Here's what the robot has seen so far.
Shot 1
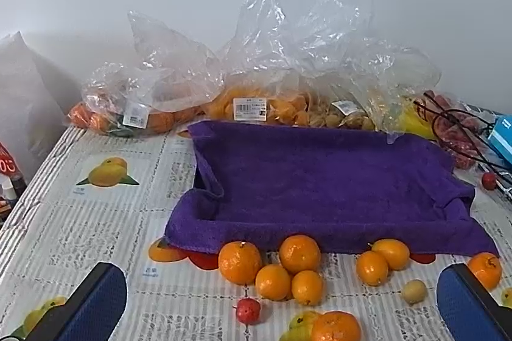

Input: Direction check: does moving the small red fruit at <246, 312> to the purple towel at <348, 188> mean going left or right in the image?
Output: Right.
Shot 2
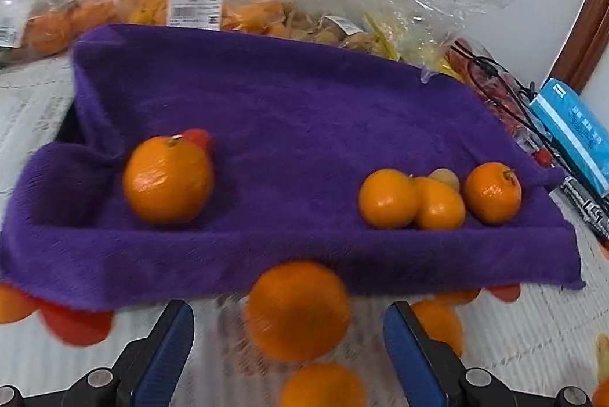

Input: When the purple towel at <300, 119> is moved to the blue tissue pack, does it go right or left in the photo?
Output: Right.
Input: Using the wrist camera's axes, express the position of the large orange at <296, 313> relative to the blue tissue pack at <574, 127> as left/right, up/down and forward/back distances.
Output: 34.7 centimetres left; 14.3 centimetres down; 19.9 centimetres back.
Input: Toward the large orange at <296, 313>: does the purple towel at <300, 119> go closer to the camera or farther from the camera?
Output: Closer.
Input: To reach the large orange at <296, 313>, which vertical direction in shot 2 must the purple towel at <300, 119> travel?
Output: Down.
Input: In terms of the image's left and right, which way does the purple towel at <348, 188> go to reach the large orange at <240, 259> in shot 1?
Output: Left.
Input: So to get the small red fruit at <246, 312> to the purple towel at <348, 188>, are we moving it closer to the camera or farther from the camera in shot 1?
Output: Farther.
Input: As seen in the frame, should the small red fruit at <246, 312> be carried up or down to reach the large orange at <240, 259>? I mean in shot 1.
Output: Up.
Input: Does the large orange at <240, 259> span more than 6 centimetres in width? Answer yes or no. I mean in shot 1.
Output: No.
